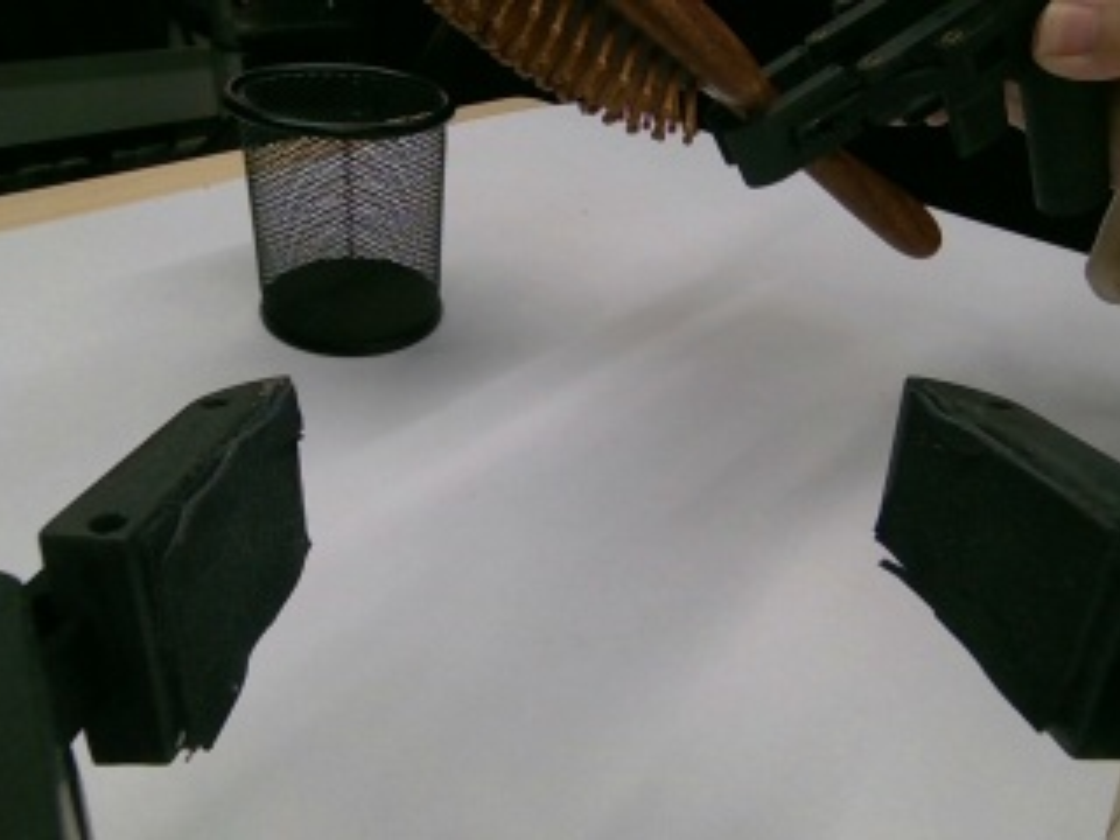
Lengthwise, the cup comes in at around 0.128 m.
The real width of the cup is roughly 0.075 m.
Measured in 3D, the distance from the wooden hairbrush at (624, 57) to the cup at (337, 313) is 0.164 m.
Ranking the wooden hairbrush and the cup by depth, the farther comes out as the cup.
